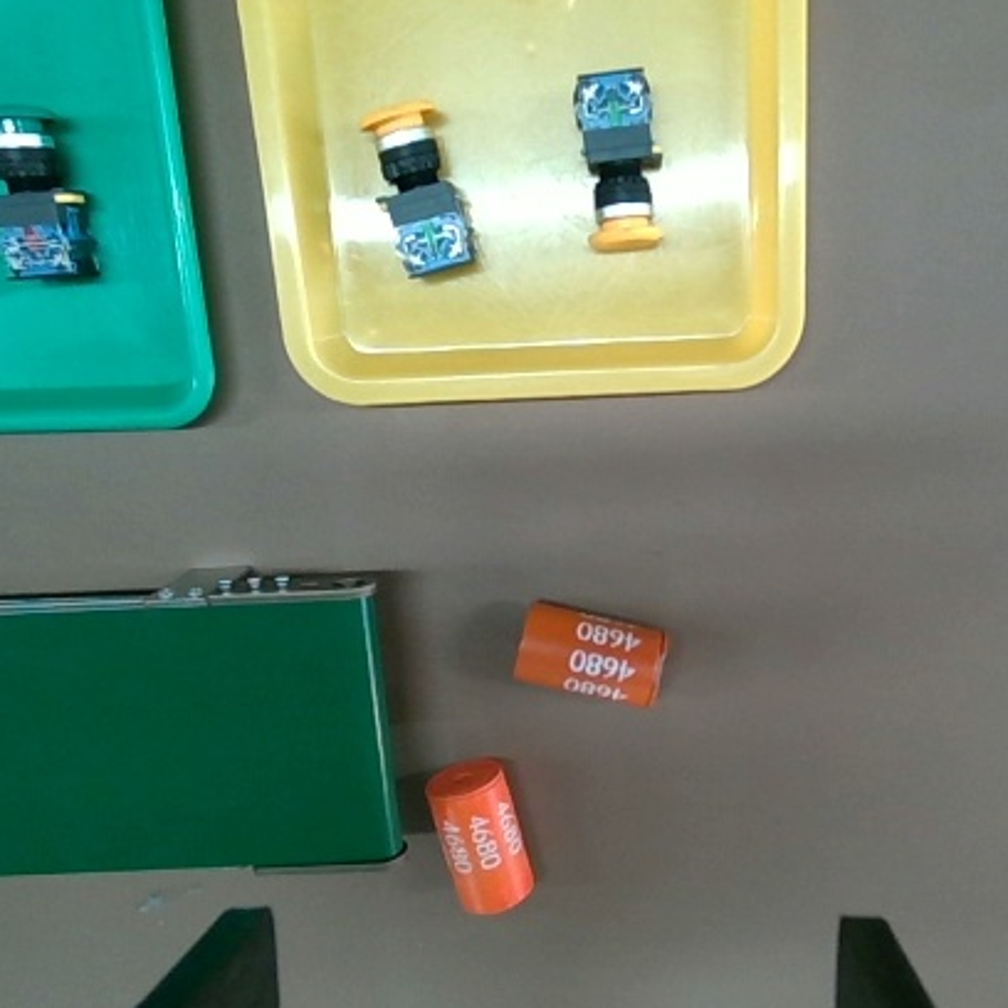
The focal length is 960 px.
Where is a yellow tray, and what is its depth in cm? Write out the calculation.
Location: (549, 317)
Edge pixels: (268, 200), (804, 200)
Span in pixels = 804 - 268 = 536 px
Real span ≈ 26.4 cm
Distance = focal length * real span / span in pixels = 960 * 26.4 / 536 = 47.3 cm
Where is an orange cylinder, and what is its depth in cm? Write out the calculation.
Location: (478, 828)
Edge pixels: (460, 765), (502, 910)
Span in pixels = sqrt((502 - 460)^2 + (910 - 765)^2) = 151 px
Real span ≈ 8.7 cm
Distance = focal length * real span / span in pixels = 960 * 8.7 / 151 = 55.3 cm
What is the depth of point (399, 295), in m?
0.50
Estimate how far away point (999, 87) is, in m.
0.48
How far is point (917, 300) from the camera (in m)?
0.51
